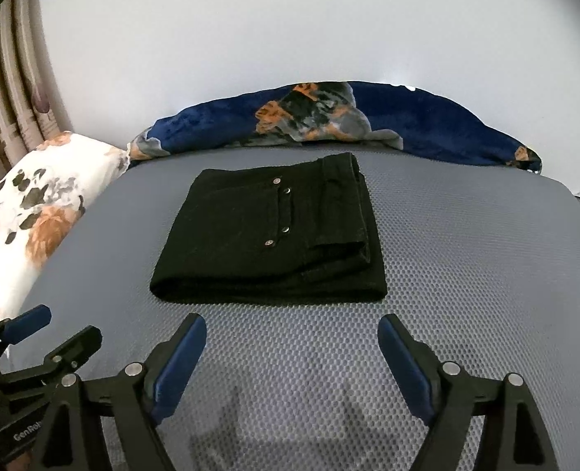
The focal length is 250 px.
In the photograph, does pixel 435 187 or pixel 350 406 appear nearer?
pixel 350 406

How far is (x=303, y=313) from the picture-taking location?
0.774 feet

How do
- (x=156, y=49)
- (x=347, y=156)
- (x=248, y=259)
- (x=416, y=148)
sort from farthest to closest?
(x=156, y=49), (x=416, y=148), (x=347, y=156), (x=248, y=259)

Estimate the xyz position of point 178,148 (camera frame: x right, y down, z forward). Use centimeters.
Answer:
(-26.1, -20.7, 53.1)

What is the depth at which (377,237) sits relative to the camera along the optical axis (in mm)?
271

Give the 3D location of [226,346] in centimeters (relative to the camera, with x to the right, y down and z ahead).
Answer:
(-6.0, 10.5, 21.9)

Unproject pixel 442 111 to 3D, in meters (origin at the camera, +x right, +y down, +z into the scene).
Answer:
(0.289, -0.241, 0.378)

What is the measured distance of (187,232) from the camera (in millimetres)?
298

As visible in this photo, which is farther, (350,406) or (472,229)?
(472,229)

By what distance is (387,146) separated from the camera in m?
0.45

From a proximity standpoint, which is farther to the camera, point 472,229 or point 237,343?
point 472,229

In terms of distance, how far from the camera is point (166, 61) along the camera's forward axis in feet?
1.58

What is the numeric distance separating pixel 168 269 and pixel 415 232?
294 mm

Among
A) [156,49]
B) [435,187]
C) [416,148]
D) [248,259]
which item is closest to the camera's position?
[248,259]

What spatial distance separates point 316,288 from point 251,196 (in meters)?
0.15

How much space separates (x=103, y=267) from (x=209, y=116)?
36.1cm

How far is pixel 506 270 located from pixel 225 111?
55.0 cm

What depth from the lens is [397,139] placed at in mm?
408

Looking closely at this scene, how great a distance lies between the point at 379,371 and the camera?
0.18m

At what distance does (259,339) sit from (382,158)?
0.36 meters

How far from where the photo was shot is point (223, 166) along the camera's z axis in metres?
0.47

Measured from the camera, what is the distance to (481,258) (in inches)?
9.65

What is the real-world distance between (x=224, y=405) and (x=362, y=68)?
584mm
